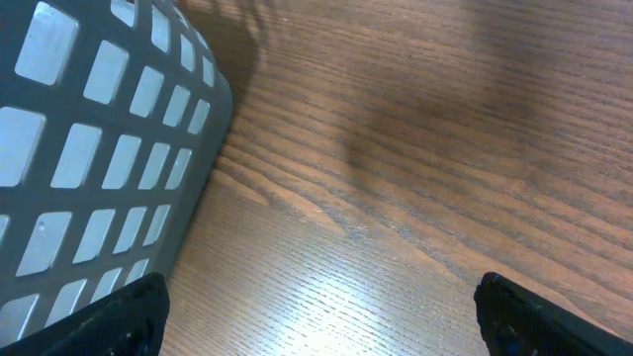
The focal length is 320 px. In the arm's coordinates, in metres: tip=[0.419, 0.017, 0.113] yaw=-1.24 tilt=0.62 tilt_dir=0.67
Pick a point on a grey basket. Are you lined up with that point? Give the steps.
Grey basket: pixel (117, 100)
Spot straight below the gripper: (357, 252)
Gap right in the picture ~ -0.080 m
Gap up in the picture ~ 0.066 m
Picture right, in the arm's axes = (cos(yaw), sin(yaw)) = (cos(-1.24), sin(-1.24)) = (0.325, -0.946)
Picture up, in the arm's axes = (-sin(yaw), cos(yaw)) = (0.946, 0.325)
Move = gap right * picture right + gap up * picture up = -0.080 * (0.325, -0.946) + 0.066 * (0.946, 0.325) = (0.036, 0.097) m
Goal = tip + move = (0.419, 0.017) + (0.036, 0.097) = (0.455, 0.114) m
Length of the move = sqrt(0.036**2 + 0.097**2) = 0.103 m
Lined up (within 0.02 m)? 0.103 >= 0.02, so no
